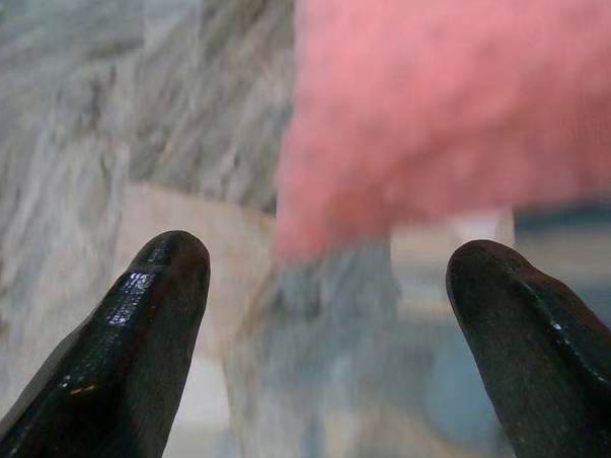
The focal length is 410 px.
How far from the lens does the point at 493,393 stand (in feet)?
0.27

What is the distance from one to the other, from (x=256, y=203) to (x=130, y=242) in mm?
211

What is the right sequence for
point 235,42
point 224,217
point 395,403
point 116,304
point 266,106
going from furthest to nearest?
point 235,42 → point 266,106 → point 224,217 → point 395,403 → point 116,304

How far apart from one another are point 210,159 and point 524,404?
0.68m

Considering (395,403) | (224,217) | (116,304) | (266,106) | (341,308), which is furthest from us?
(266,106)

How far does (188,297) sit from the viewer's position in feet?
0.28

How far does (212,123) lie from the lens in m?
0.76

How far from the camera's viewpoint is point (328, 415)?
0.42 meters

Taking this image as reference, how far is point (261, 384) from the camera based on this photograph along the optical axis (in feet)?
1.51

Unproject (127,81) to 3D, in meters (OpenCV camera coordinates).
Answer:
(-0.399, -0.329, 0.914)

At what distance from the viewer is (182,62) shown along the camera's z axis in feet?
2.95

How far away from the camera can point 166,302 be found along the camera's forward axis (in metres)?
0.07

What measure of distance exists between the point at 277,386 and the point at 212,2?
976 millimetres

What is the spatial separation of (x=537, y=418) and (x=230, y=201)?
589mm

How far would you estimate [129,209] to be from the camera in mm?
686

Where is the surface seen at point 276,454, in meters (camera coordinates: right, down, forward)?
(-0.030, 0.230, 0.418)

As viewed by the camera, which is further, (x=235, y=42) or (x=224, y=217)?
(x=235, y=42)

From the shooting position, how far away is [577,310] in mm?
68

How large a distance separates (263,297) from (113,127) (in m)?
0.54

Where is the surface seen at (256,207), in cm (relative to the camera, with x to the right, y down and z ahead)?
(-7.2, -3.1, 60.9)

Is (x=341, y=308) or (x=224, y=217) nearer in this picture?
(x=341, y=308)

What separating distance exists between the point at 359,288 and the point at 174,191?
364 mm
